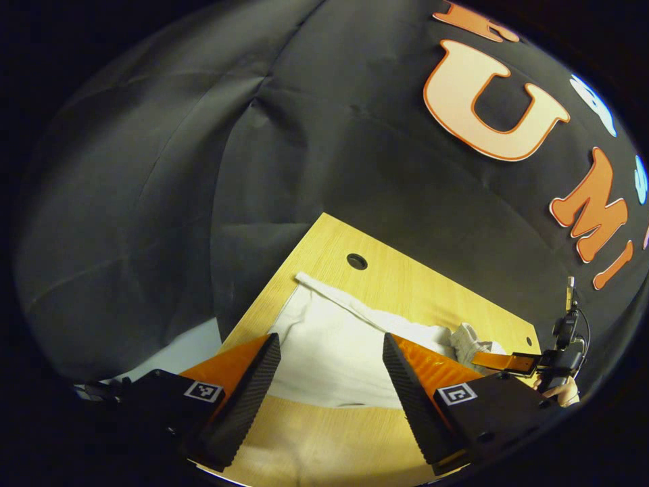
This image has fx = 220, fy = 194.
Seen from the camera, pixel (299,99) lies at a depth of 33 cm.
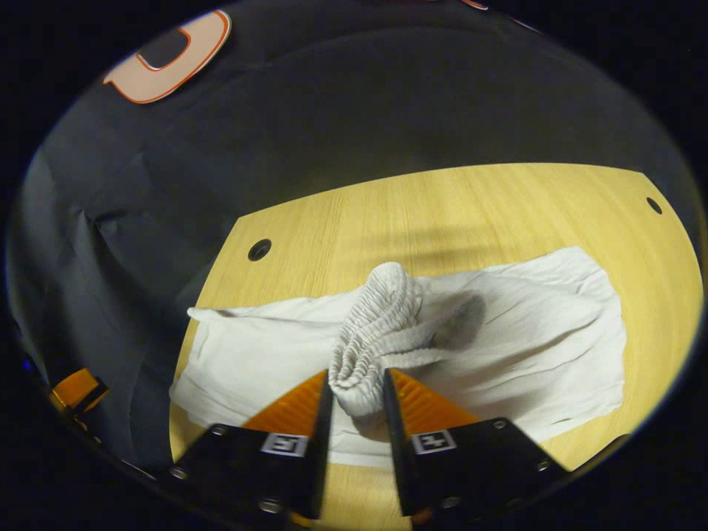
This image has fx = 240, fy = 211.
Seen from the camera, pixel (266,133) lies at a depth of 32 cm.
